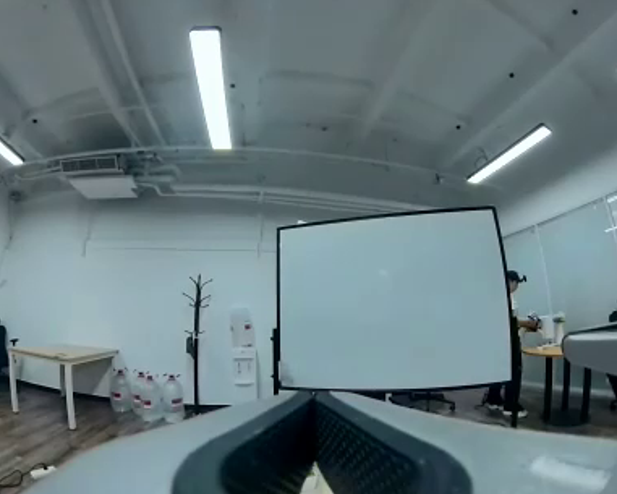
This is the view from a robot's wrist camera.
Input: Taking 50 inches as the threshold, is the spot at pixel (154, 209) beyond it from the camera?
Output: Yep.
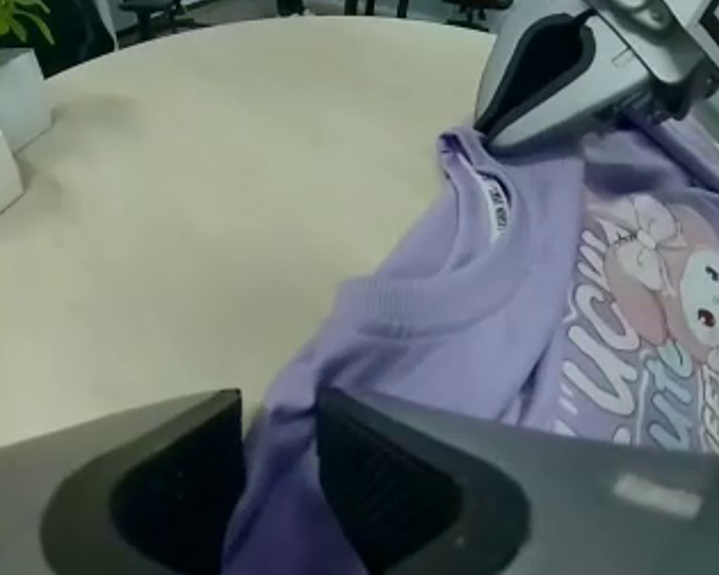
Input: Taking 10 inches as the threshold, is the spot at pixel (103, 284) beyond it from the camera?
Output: Nope.
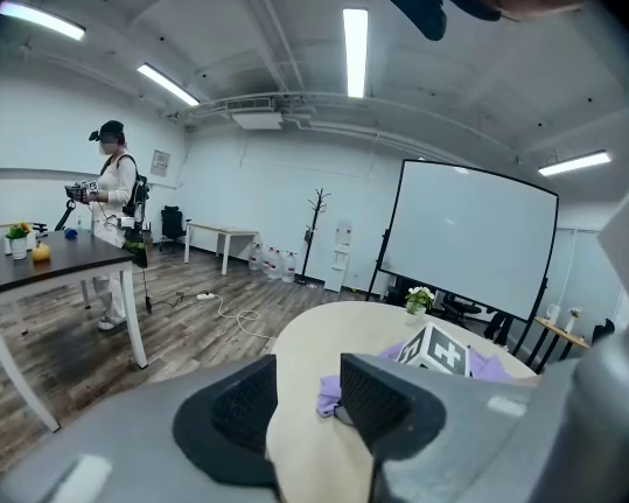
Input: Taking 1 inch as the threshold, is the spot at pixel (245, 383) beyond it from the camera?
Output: Yep.
